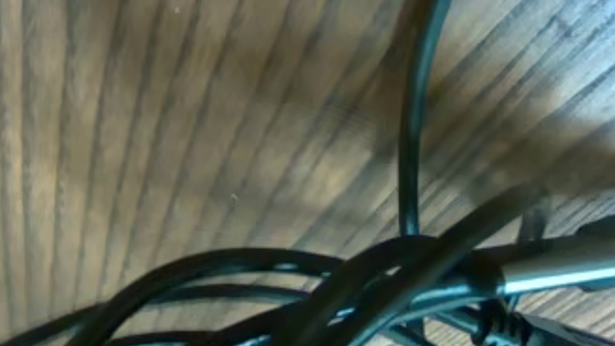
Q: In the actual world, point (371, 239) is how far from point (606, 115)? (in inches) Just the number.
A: 2.3
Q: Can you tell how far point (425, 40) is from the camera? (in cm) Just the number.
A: 11.6
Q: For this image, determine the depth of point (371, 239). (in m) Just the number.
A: 0.155
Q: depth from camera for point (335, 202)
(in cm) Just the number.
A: 14.8
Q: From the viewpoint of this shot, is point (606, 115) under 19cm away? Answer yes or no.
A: Yes.
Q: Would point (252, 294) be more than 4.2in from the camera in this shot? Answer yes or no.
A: Yes.
